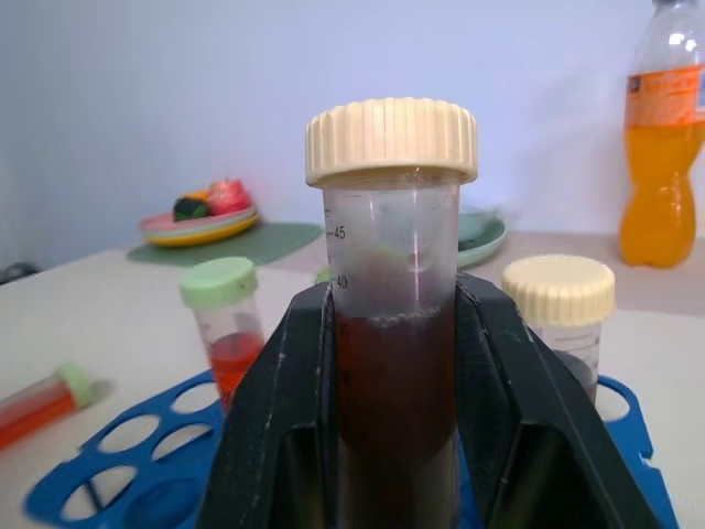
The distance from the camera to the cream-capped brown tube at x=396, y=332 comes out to 7.8 centimeters.
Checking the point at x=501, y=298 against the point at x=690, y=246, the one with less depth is the point at x=501, y=298.
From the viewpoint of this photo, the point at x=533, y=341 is 6.7 centimeters away.
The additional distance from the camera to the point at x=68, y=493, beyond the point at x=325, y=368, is 10.3 centimeters.
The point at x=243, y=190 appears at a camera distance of 77.1 centimeters.
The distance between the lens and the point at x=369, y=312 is 7.9 centimeters.
